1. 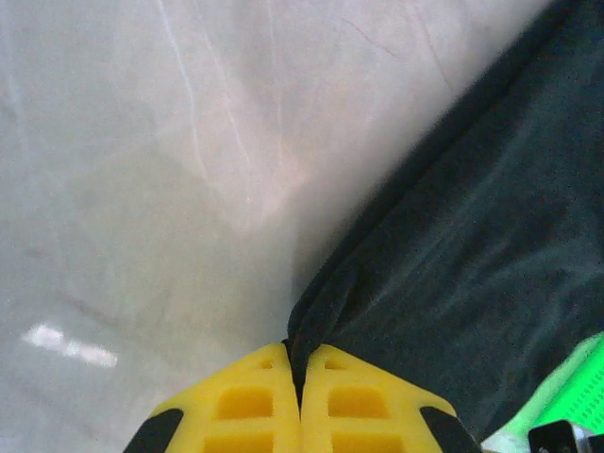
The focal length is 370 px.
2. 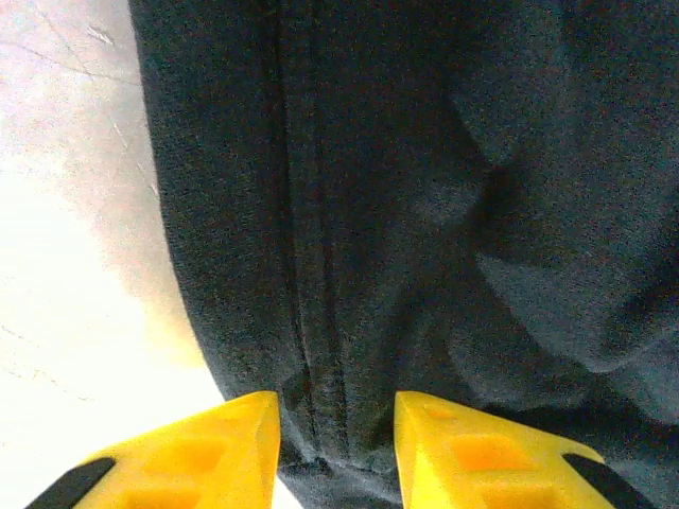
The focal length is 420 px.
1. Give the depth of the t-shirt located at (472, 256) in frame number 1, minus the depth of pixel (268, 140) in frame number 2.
6.7cm
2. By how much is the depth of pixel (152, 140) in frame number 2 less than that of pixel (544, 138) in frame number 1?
6.4cm
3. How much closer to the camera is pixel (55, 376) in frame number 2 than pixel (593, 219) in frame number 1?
8.4cm
